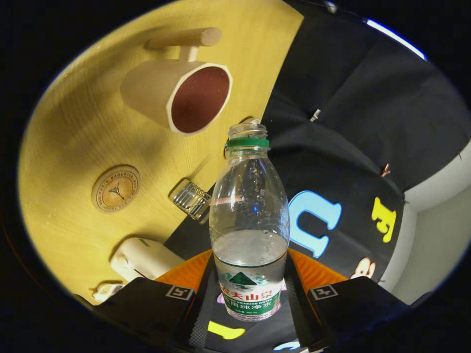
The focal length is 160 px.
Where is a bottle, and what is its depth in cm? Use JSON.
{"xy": [249, 218], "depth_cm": 9.7}
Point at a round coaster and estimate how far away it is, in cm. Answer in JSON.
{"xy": [114, 190], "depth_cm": 17.5}
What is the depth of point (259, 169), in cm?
10.4
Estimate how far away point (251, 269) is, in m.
0.092
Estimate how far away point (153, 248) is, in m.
0.266
